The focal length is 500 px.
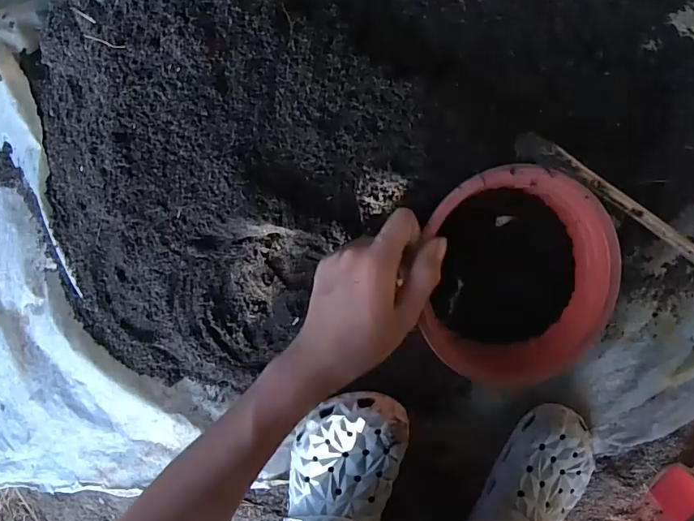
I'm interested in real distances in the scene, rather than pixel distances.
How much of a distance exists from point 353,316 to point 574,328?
200 millimetres

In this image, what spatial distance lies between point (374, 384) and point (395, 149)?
10.10 inches

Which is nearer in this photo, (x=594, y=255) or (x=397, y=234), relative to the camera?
(x=397, y=234)

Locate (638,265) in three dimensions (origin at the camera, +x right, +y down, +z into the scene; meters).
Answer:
(0.326, 0.002, 0.495)

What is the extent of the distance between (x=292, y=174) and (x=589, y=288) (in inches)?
10.97

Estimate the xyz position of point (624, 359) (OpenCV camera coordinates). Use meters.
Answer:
(0.314, 0.112, 0.500)

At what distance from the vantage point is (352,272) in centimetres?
34.5

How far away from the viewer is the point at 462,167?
1.455 feet

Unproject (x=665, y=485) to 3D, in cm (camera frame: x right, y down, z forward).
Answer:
(38.0, 27.8, 47.7)

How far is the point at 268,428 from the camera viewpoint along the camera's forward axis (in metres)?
0.34

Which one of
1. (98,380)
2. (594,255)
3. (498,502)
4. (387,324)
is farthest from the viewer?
(98,380)

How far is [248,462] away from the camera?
342mm

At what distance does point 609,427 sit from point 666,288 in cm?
18.3

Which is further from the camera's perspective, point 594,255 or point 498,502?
point 498,502

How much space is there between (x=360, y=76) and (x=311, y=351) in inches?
8.61

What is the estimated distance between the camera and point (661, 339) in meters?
0.50

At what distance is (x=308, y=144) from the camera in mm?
420

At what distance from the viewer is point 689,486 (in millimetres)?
462

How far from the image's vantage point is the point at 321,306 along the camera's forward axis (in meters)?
0.36

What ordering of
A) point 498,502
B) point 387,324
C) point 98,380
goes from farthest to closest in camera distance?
1. point 98,380
2. point 498,502
3. point 387,324

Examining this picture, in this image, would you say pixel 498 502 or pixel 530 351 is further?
pixel 498 502

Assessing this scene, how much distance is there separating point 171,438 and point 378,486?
0.837ft

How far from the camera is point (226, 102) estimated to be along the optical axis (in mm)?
387
